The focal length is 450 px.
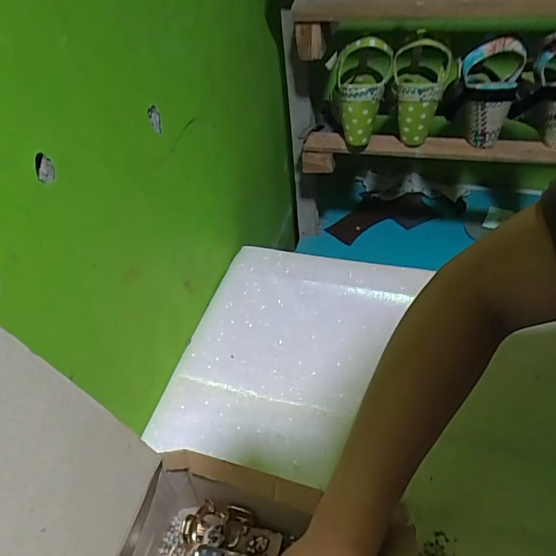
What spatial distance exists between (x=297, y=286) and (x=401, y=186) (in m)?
0.49

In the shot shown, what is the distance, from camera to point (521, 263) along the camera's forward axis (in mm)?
270

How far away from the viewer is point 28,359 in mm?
287

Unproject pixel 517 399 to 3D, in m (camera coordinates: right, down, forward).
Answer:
(0.265, 0.134, 0.497)

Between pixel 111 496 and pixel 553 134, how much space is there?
0.67 meters

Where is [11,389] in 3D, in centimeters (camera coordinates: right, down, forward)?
(-16.4, 6.8, 27.6)

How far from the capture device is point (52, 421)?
11.53 inches

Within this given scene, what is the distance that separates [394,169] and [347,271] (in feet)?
1.53

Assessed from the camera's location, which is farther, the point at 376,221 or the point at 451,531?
the point at 376,221

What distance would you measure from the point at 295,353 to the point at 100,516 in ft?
0.96

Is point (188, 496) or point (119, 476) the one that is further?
point (188, 496)

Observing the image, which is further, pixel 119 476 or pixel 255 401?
pixel 255 401

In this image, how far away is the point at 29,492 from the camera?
273 mm

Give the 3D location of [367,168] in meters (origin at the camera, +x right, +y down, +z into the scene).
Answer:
(0.200, -0.243, 0.998)

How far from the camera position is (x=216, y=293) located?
2.067 ft

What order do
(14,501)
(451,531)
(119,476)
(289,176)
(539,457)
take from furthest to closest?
(289,176), (539,457), (451,531), (119,476), (14,501)

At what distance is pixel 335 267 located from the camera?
0.64 m

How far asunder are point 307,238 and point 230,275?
300 millimetres

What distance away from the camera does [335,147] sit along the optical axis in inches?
27.21

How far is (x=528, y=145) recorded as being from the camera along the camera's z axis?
62.5 cm

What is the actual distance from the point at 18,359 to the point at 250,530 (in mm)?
255

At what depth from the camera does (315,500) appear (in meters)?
0.33

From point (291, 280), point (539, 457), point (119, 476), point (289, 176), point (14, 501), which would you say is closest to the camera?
point (14, 501)
